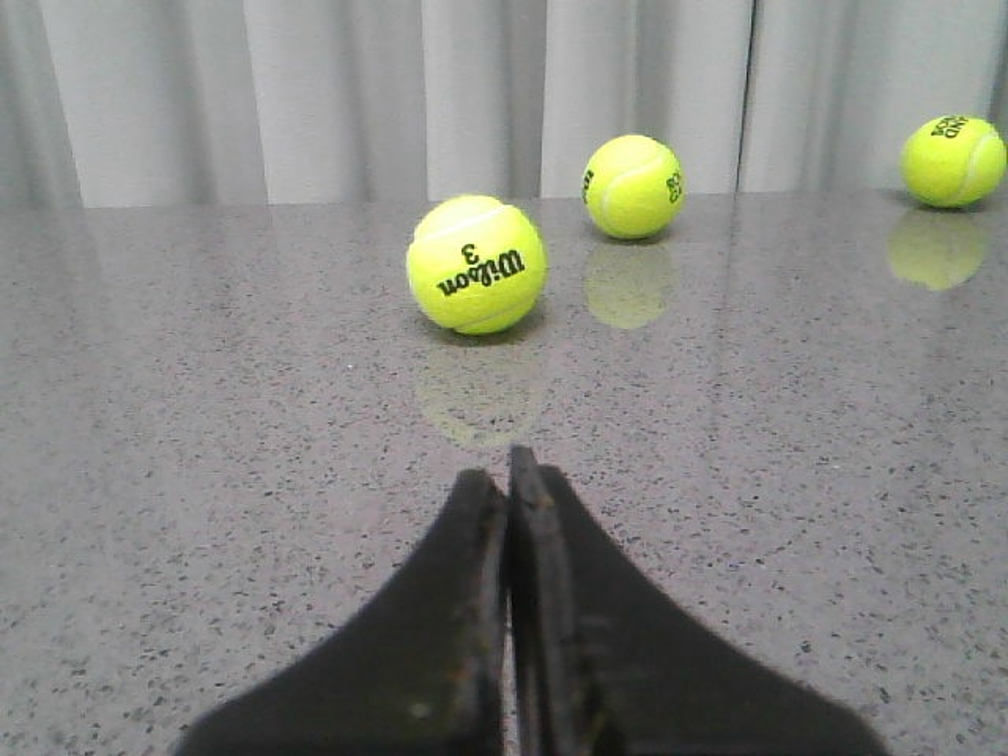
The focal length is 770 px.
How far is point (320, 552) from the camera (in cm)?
24.8
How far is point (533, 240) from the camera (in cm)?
38.0
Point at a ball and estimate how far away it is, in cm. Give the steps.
Pixel: (478, 263)
Edges: (407, 264), (547, 264)
Apparent size = 547 - 407 = 140 px
Physical size ≈ 6.9 cm
Depth = focal length × physical size / apparent size = 770 × 6.9 / 140 = 38.0 cm
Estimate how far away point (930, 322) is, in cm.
39.0
